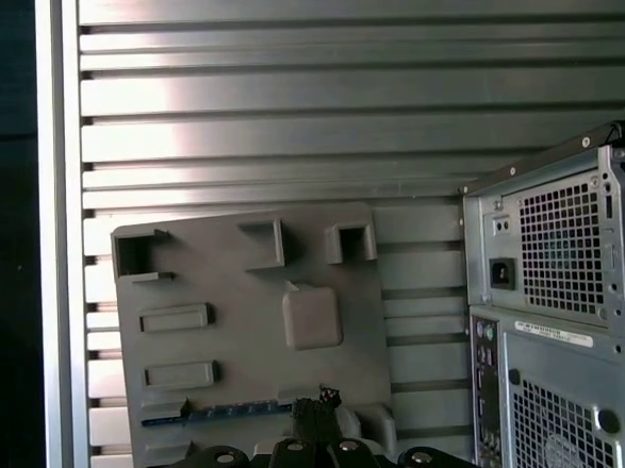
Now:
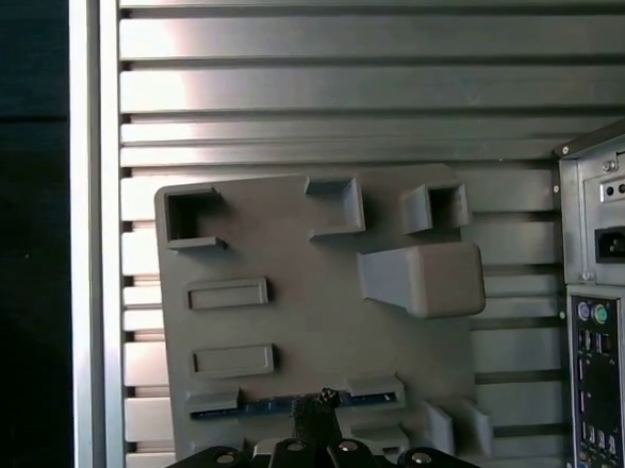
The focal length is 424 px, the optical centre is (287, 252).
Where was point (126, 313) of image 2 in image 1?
[89, 335]
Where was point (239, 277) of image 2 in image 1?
[184, 303]
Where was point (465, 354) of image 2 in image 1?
[382, 367]
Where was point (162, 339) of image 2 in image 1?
[120, 357]
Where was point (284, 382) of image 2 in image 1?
[224, 393]
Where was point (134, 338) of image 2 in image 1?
[97, 356]
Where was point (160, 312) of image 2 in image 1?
[118, 334]
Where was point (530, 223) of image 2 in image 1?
[442, 252]
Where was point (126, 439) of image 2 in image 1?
[90, 444]
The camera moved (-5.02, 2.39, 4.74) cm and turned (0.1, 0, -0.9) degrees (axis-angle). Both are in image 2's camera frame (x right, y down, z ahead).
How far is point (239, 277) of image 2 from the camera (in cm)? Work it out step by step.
Match in image 1: (184, 303)
Lens distortion: small
Corrected for the turn = (184, 303) rotated by (-0.1, 0, 0.9) degrees = (183, 302)
Parallax in x = 183 - 239 = -56 px
Pixels from centre = 183 - 287 = -104 px
Depth = (focal length · move right - pixels from centre · move ahead) / parallax = (424 · (-5.02) - (-104) · 4.74) / (-56) = (-2128.48 - (-492.96)) / (-56) = -1635.52 / (-56) = 29.2 cm
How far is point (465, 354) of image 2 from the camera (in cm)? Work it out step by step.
Match in image 1: (382, 367)
Lens distortion: small
Corrected for the turn = (382, 367) rotated by (-0.1, 0, 0.9) degrees = (380, 369)
Parallax in x = 380 - 465 = -85 px
Pixels from centre = 380 - 287 = 93 px
Depth = (focal length · move right - pixels from centre · move ahead) / parallax = (424 · (-5.02) - 93 · 4.74) / (-85) = (-2128.48 - 440.82) / (-85) = -2569.3 / (-85) = 30.2 cm
